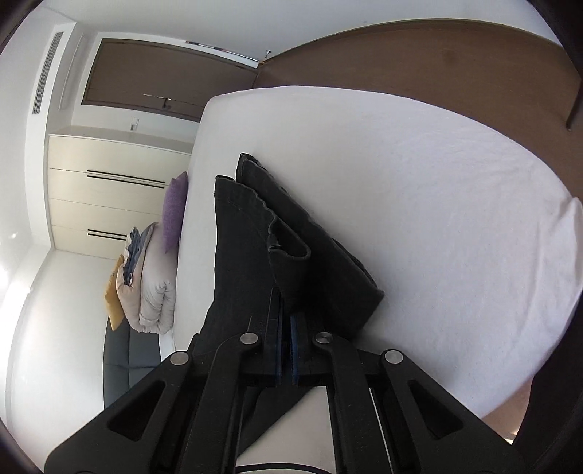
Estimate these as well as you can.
**Question:** How far is the spot at pixel (167, 156) from me, looking through this camera, in feet?
**Answer:** 7.3 ft

**Question:** Would you say the spot at pixel (148, 247) lies more than 3 ft from where the camera is? (Y/N)
**Answer:** Y

**Question:** Taking 5 ft as the threshold, is the spot at pixel (159, 163) beyond it from the camera? (Y/N)
**Answer:** Y

**Question:** Which is closer to the camera if you compare the spot at pixel (172, 301) and the spot at pixel (124, 100)?
**Answer:** The spot at pixel (172, 301)

**Question:** what's the gap in depth from the spot at pixel (166, 77) to the spot at pixel (122, 243)
Measure in feet.
**Answer:** 2.2 ft

